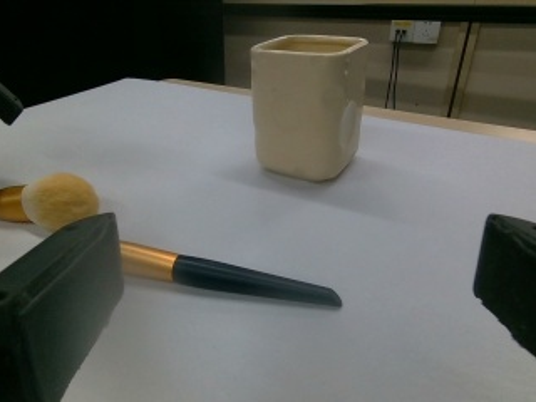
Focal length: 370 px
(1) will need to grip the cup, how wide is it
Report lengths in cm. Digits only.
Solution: 9.1
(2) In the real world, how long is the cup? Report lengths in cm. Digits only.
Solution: 13.5
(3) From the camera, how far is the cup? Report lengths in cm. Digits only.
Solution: 26.5
